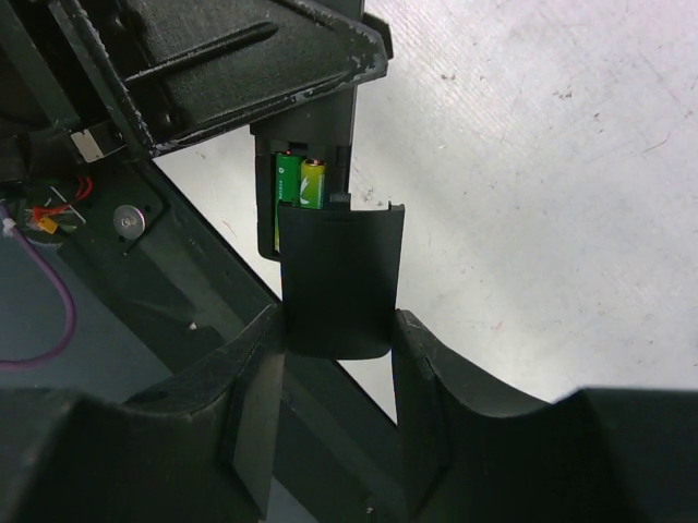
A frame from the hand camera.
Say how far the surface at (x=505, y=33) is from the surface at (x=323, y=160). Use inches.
Just about 8.2 in.
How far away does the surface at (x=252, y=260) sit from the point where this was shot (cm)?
Roughly 36.7 cm.
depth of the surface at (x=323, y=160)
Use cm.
Approximately 16.0 cm.
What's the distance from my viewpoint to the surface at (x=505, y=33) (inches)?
About 11.3 in.
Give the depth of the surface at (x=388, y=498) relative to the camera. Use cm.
It's 40.7 cm away.
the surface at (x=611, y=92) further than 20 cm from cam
yep
